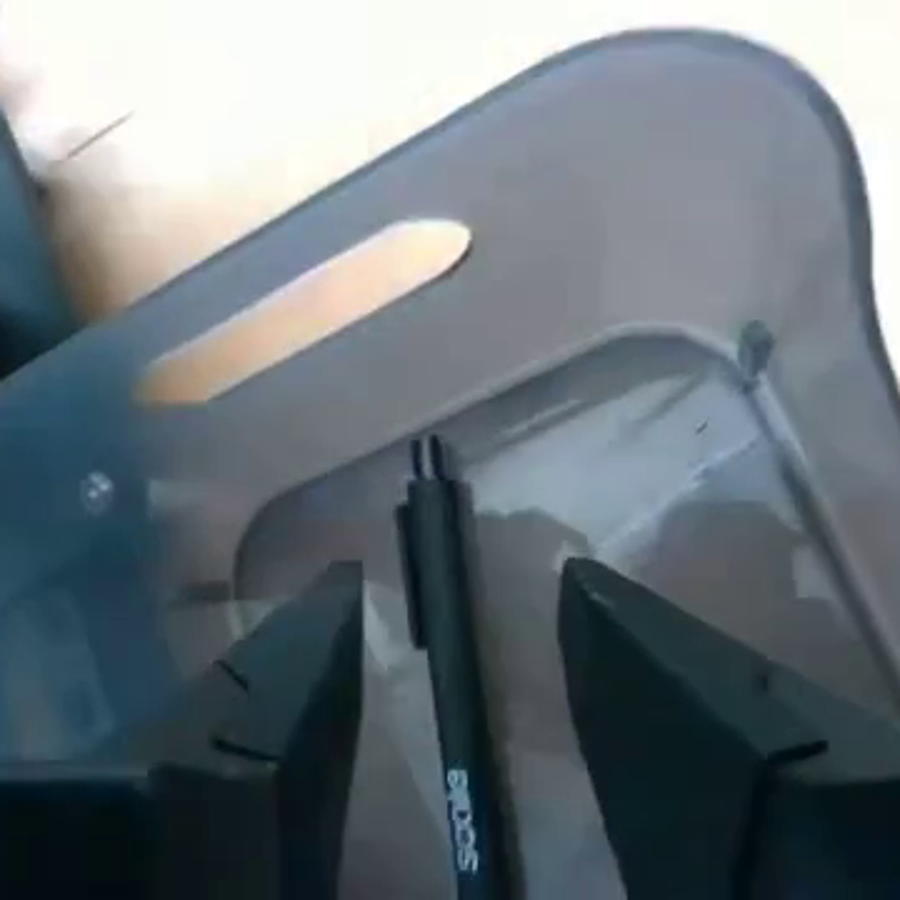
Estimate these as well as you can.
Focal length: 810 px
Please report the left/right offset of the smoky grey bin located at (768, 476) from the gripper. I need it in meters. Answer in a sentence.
In the left-right direction, the smoky grey bin located at (768, 476) is displaced from the claw by 0.063 meters to the right.

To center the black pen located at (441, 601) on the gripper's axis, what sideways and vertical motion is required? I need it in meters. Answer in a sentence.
The gripper should go 0.003 meters to the right and 0.025 meters down.

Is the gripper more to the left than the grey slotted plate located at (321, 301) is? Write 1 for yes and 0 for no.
0

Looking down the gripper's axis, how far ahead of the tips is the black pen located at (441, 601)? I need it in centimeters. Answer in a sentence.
The gripper's remaining advance to be level with the black pen located at (441, 601) is 4.2 centimeters.

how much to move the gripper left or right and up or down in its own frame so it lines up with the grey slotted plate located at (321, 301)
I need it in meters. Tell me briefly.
You'd move 0.023 meters to the left and 0.026 meters up.

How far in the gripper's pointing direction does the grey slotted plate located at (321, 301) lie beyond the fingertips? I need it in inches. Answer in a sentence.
Ignoring sideways offset, the grey slotted plate located at (321, 301) is ahead of the fingertips along the gripper's axis by 3.5 inches.

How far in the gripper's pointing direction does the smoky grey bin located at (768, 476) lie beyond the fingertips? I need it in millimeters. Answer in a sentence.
The along-axis distance from the fingertips to the smoky grey bin located at (768, 476) works out to 45 millimeters.

